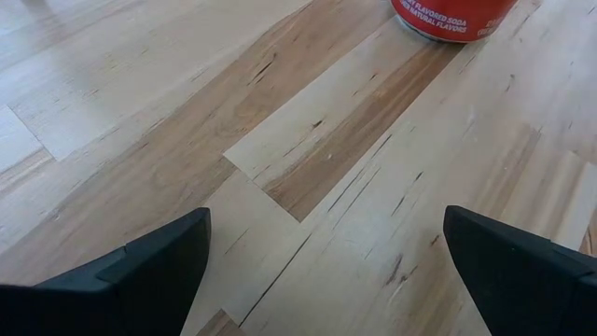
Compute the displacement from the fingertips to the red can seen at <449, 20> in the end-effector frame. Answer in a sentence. My fingers reach the red can seen at <449, 20> once I move 6.7 centimeters right, 7.6 centimeters up and 7.7 centimeters forward.
